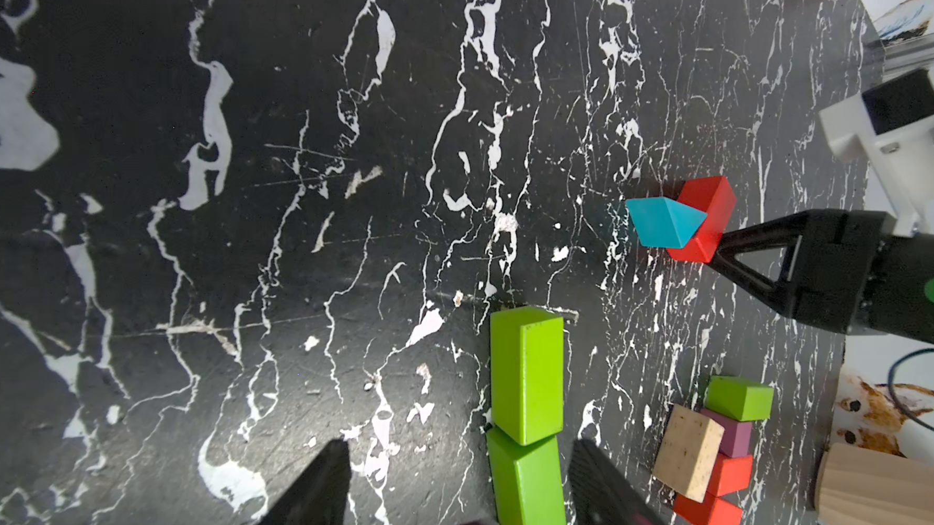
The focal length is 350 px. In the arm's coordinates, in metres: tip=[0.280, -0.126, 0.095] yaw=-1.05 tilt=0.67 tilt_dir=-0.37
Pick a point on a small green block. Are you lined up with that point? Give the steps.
Small green block: pixel (739, 399)
Spot straight below the gripper: (370, 365)
Offset right in the image ≈ 0.314 m
Offset up in the image ≈ -0.078 m
Image right, in the arm's axes = (cos(yaw), sin(yaw)) = (cos(-1.05), sin(-1.05)) = (0.498, -0.867)
Image up, in the arm's axes = (-sin(yaw), cos(yaw)) = (0.867, 0.498)
Move = offset right × image right + offset up × image up = 0.314 × (0.498, -0.867) + (-0.078) × (0.867, 0.498) = (0.089, -0.311) m
New position = tip + move = (0.280, -0.126) + (0.089, -0.311) = (0.369, -0.437) m
Distance to move = √(0.089² + (-0.311)²) = 0.323 m
Lined up (within 0.02 m)? 0.323 ≥ 0.02, so no
